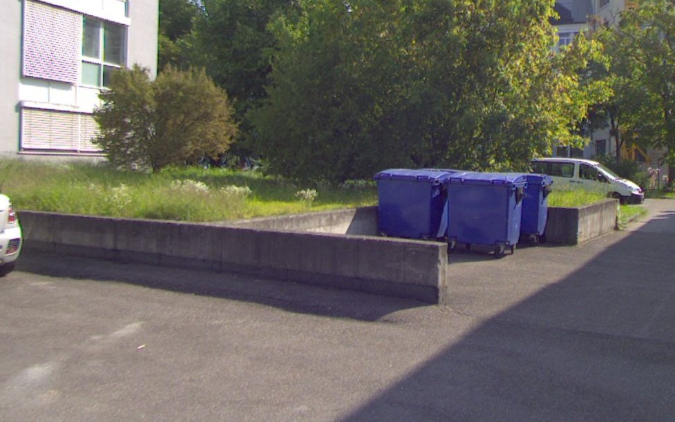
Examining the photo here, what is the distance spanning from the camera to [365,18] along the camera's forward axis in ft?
55.1

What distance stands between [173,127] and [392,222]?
9.84m

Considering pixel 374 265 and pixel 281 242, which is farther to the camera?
pixel 281 242

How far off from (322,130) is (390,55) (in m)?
2.41

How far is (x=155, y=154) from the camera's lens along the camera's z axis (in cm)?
1926

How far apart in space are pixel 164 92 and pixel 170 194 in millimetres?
10837

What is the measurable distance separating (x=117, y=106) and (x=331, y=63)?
6.38m

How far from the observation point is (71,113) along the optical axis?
22232mm

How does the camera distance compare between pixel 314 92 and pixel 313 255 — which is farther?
pixel 314 92

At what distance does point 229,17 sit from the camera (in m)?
33.4

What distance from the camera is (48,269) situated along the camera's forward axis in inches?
340

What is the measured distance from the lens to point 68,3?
71.1 ft

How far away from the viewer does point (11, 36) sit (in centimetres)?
2000

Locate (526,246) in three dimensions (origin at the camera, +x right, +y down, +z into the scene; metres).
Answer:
(3.41, 0.63, 12.21)

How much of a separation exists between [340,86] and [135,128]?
6512 millimetres

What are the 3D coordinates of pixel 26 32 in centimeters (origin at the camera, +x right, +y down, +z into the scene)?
(-902, -502, 2042)

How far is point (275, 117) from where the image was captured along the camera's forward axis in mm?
17246

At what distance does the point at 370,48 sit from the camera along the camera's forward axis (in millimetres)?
18263

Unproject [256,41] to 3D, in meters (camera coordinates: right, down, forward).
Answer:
(-3.79, -7.75, 32.43)

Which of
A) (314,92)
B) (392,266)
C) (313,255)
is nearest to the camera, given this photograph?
(392,266)

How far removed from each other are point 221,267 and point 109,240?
1.82 m

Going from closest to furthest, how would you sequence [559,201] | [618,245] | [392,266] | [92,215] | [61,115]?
[392,266], [92,215], [618,245], [559,201], [61,115]
